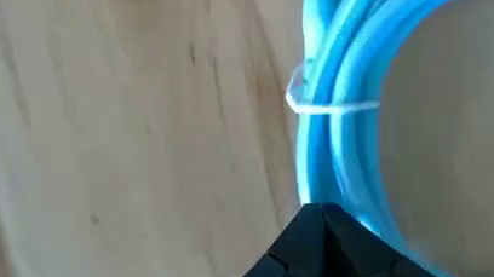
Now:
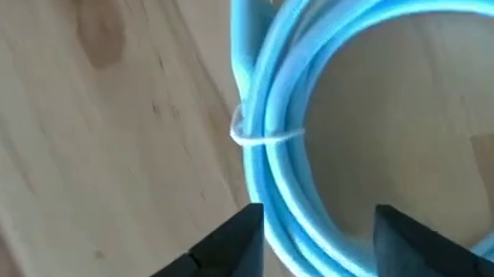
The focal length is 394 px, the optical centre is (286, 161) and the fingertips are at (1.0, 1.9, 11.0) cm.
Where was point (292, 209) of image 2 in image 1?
[348, 197]
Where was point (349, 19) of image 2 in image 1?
out of view
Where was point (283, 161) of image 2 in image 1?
[349, 138]
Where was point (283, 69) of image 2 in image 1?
[368, 26]
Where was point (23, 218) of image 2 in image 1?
[10, 159]
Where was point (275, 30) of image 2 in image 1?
out of view
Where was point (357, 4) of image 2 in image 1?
out of view
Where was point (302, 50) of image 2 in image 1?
[393, 6]
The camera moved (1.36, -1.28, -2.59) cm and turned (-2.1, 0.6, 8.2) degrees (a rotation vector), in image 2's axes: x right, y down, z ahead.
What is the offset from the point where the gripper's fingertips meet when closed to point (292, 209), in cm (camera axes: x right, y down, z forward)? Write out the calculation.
Same point in image 1: (348, 197)
Lens distortion: small
With the camera's turn undone = (348, 197) rotated by (2.1, -0.6, -8.2) degrees = (347, 174)
Shift in x = 347 - 292 = 55 px
Pixels from centre = 347 - 286 = 61 px
Depth = (focal length * move right - pixels from centre * move ahead) / shift = (394 * 1.36 - 61 * (-2.59)) / 55 = (535.84 - (-157.99)) / 55 = 693.83 / 55 = 12.6 cm
Right of the camera = (x - centre x) * depth / focal length = (292 - 286) * 12.6 / 394 = 0.2 cm
Down from the camera = (y - centre y) * depth / focal length = (209 - 161) * 12.6 / 394 = 1.5 cm
Offset = (right, down, depth) - fingertips = (0.2, 1.5, 12.6) - (1.0, 1.9, 11.0) = (-0.8, -0.4, 1.6) cm
Would closing now pinch that exact spot? no
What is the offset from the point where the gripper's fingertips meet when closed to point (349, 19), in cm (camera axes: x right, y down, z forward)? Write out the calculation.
Same point in image 1: out of view, so can't triangulate
Depth ≈ 12.5 cm
Right of the camera = (x - centre x) * depth / focal length = (349 - 286) * 12.5 / 394 = 2.0 cm
Down from the camera = (y - centre y) * depth / focal length = (19 - 161) * 12.5 / 394 = -4.5 cm
Offset = (right, down, depth) - fingertips = (2.0, -4.5, 12.5) - (1.0, 1.9, 11.0) = (1.0, -6.4, 1.5) cm
Would closing now pinch that exact spot? no
